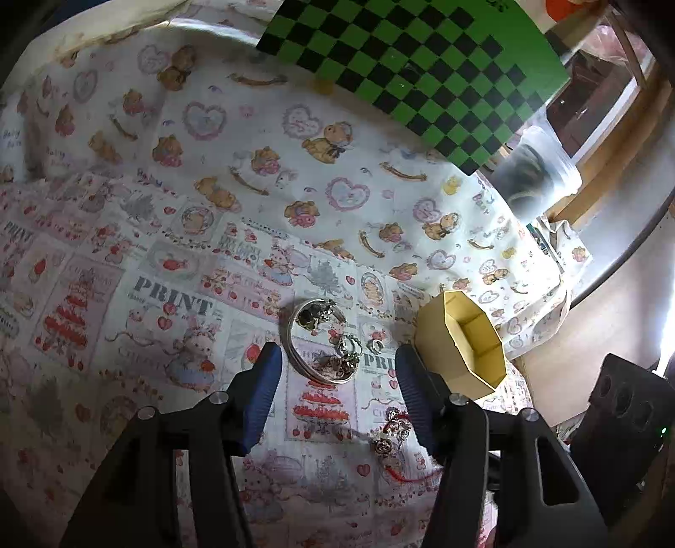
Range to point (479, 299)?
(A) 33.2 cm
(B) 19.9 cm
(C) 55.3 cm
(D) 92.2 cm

A

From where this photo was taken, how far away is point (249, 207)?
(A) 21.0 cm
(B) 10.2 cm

A

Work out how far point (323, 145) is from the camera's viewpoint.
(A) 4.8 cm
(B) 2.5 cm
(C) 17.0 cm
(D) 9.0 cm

C

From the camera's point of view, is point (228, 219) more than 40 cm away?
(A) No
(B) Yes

A

